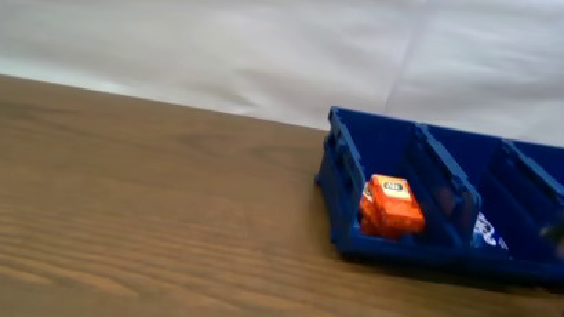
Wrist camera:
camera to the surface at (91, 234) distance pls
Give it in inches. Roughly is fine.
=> ~13 inches
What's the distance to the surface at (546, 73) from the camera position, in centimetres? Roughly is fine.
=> ~61 centimetres
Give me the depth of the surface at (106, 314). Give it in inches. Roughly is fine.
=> ~11 inches
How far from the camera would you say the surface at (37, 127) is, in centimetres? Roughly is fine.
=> ~46 centimetres
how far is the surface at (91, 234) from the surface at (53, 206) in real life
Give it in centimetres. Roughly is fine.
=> ~5 centimetres
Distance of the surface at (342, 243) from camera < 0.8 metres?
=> yes
